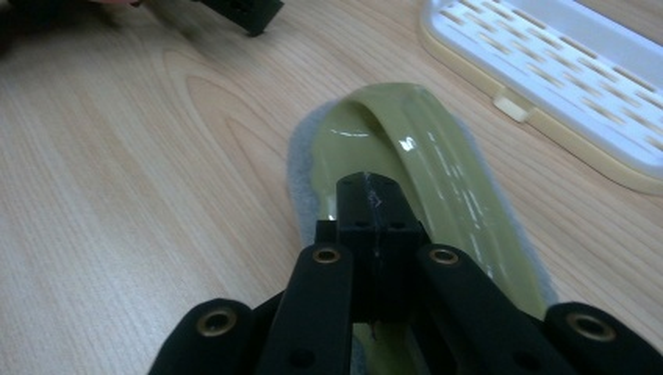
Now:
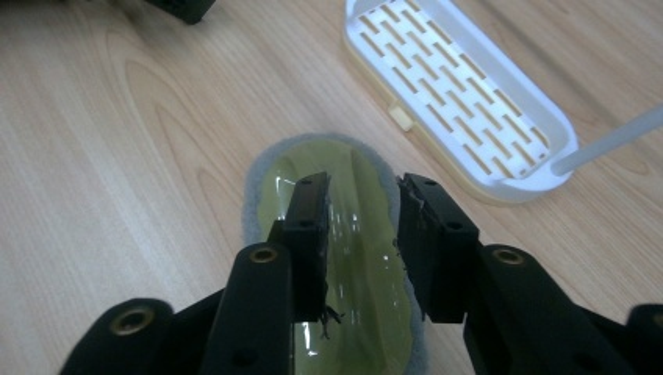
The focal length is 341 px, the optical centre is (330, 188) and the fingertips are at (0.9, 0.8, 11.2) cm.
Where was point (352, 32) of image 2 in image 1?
[438, 23]
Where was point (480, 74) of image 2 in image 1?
[590, 54]
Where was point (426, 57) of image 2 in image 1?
[523, 41]
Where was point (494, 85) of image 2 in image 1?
[611, 62]
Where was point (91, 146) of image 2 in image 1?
[153, 167]
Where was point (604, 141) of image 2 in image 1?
out of view
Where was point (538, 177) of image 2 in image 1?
out of view
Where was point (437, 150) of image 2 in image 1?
[570, 136]
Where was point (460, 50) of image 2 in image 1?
[558, 33]
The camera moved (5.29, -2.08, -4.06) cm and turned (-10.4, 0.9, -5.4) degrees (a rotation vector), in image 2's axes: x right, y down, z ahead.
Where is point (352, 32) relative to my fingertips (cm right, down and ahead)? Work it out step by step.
Same point in image 1: (438, 23)
Lens distortion: small
Without the rotation = (438, 23) rotated by (10.4, -0.9, 5.4) degrees = (464, -48)
Parallax in x = 464 − 352 = 112 px
Pixels from centre = 464 − 330 = 134 px
Depth = (focal length × move right − pixels from centre × move ahead) / parallax = (341 × 5.29 − 134 × (-4.06)) / 112 = (1803.89 − (-544.04)) / 112 = 2347.93 / 112 = 21.0 cm
Right of the camera = (x − centre x) × depth / focal length = (352 − 330) × 21.0 / 341 = 1.4 cm
Down from the camera = (y − centre y) × depth / focal length = (32 − 188) × 21.0 / 341 = -9.6 cm
Offset = (right, down, depth) − fingertips = (1.4, -9.6, 21.0) − (0.9, 0.8, 11.2) = (0.5, -10.4, 9.8) cm
Is that point where the fingertips would close? no
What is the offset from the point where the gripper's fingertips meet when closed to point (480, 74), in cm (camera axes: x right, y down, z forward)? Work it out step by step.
Same point in image 1: (590, 54)
Lens distortion: small
Without the rotation = (590, 54) rotated by (10.4, -0.9, 5.4) degrees = (619, 7)
Parallax in x = 619 − 480 = 139 px
Pixels from centre = 619 − 330 = 289 px
Depth = (focal length × move right − pixels from centre × move ahead) / parallax = (341 × 5.29 − 289 × (-4.06)) / 139 = (1803.89 − (-1173.34)) / 139 = 2977.23 / 139 = 21.4 cm
Right of the camera ≈ 9.6 cm
Down from the camera ≈ -7.2 cm
Offset = (right, down, depth) − fingertips = (9.6, -7.2, 21.4) − (0.9, 0.8, 11.2) = (8.7, -8.0, 10.2) cm
Is that point where the fingertips would close? no
